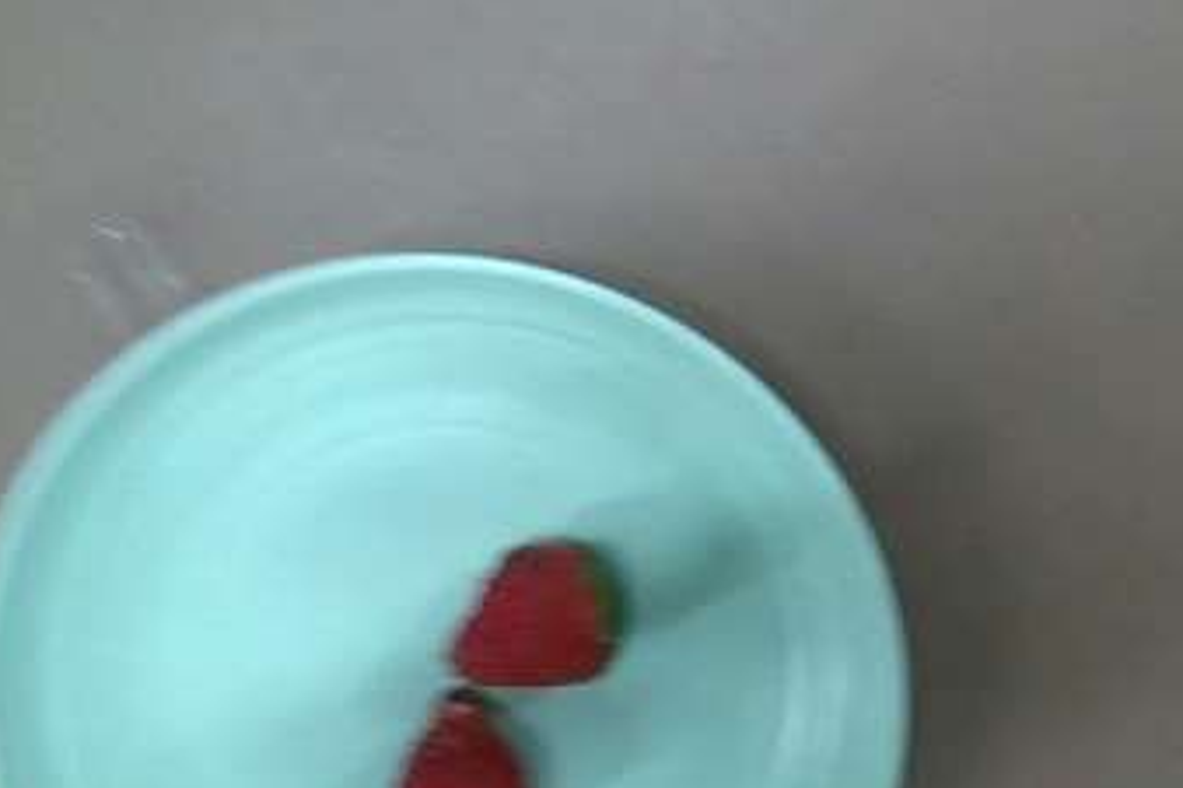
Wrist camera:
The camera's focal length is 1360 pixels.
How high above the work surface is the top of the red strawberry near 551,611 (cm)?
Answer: 3.2 cm
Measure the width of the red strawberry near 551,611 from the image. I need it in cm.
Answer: 3.2 cm
